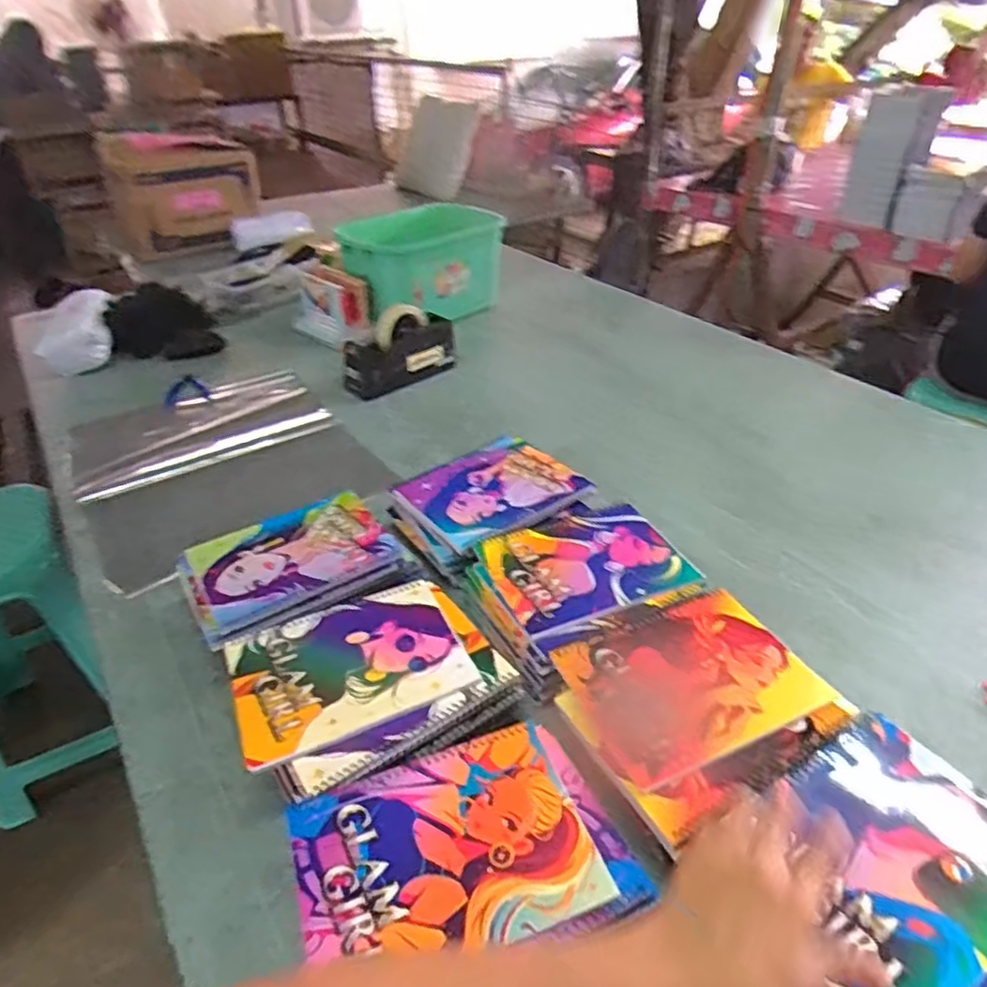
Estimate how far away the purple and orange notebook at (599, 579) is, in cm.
72.1
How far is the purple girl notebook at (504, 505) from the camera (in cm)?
83.8
